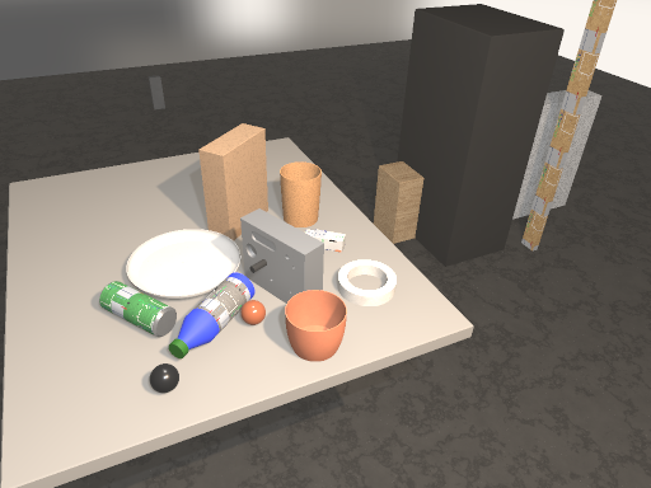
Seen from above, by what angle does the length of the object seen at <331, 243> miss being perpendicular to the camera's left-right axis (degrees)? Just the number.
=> 76
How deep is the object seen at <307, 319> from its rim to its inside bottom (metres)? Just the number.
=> 0.071
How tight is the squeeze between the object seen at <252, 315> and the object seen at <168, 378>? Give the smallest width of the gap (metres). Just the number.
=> 0.144
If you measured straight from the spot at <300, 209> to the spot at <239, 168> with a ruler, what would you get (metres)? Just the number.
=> 0.161
